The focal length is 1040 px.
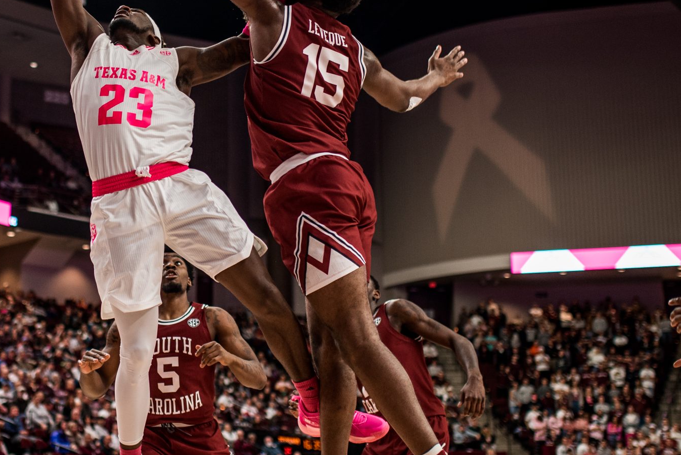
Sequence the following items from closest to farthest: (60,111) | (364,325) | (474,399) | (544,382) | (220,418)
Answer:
(364,325), (474,399), (220,418), (544,382), (60,111)

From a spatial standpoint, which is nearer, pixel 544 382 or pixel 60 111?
pixel 544 382

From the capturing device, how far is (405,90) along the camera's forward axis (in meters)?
5.34

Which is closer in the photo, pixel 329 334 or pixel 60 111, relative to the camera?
pixel 329 334

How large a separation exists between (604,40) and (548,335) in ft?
29.4

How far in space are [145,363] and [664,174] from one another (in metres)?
28.4

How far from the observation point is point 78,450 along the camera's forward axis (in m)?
18.3

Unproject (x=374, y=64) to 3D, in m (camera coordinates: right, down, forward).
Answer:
(0.17, -0.81, 5.20)

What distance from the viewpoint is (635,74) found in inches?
1246

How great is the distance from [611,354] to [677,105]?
24.6 ft

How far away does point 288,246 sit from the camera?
15.4 feet

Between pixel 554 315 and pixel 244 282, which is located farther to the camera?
pixel 554 315

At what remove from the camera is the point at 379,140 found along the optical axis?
114ft

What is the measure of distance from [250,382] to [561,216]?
86.9ft

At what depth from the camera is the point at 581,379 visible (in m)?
28.8

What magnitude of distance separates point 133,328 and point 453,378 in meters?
28.7

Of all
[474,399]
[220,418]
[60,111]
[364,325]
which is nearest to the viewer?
[364,325]

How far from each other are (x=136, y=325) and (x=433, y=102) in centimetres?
2964

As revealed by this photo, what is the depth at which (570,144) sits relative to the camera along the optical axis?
3193 centimetres

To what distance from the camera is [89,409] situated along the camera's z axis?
20140 mm

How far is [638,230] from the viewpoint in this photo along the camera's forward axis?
103ft

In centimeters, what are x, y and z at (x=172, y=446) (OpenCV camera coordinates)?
(-102, 133, 625)

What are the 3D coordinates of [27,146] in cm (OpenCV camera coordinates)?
(-1030, -266, 3329)
